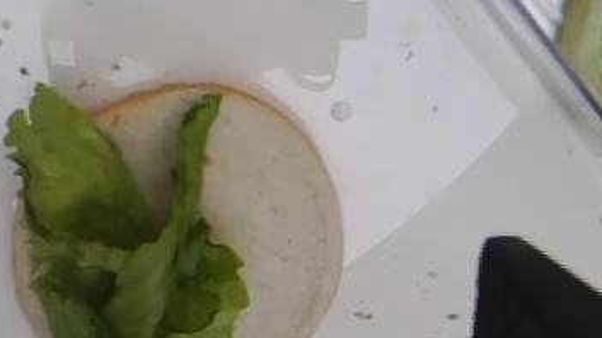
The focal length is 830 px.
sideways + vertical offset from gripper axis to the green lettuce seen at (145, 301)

left: 1.2 cm / down: 5.8 cm

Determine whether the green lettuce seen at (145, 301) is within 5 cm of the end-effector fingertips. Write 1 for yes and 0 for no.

0

